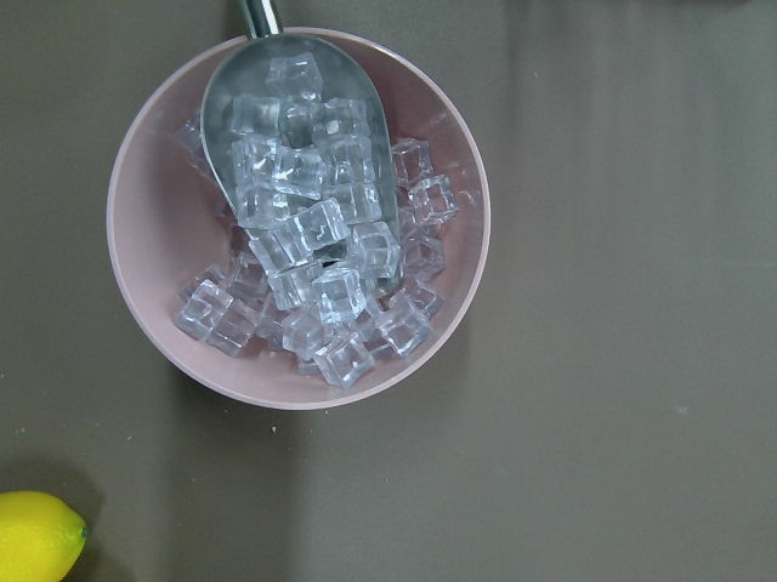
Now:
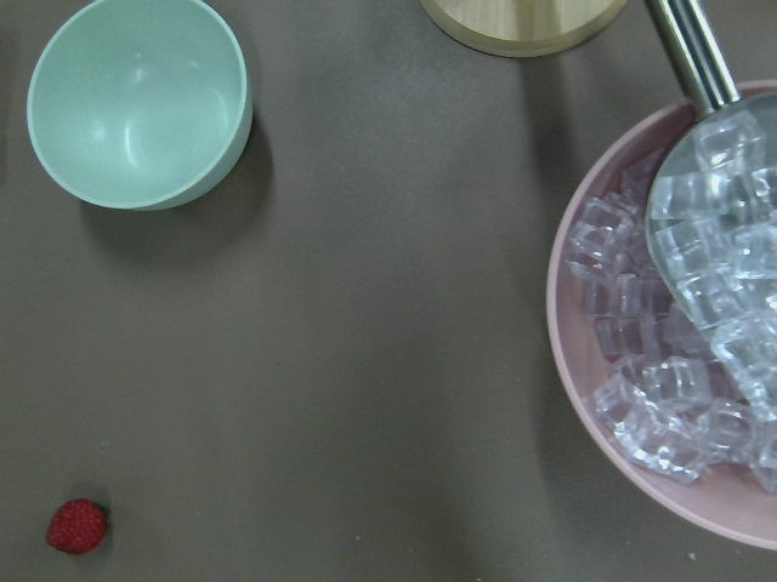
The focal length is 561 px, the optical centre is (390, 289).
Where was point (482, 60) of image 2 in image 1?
out of view
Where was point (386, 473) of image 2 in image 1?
[37, 326]
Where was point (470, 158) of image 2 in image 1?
[164, 64]
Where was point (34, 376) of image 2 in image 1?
out of view
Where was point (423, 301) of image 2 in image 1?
[97, 183]
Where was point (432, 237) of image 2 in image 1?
[117, 128]
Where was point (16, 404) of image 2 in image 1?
out of view
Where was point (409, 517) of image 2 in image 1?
[50, 365]
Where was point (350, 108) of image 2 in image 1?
out of view
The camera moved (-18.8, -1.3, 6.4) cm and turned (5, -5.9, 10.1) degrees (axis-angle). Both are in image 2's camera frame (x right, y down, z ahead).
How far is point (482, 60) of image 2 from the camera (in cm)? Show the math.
Match in image 1: out of view, so can't triangulate
Estimated depth ~ 36.0 cm
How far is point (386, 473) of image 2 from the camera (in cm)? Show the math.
Match in image 1: (37, 326)
Lens distortion: small
Without the rotation = (37, 326) rotated by (-5, 5.9, -10.1) degrees = (124, 426)
Shift in x = 124 - 386 = -262 px
Pixels from centre = 124 - 390 = -266 px
Depth = (focal length * move right - pixels from centre * move ahead) / shift = (561 * (-18.8) - (-266) * 6.4) / (-262) = (-10546.8 - (-1702.4)) / (-262) = -8844.4 / (-262) = 33.8 cm
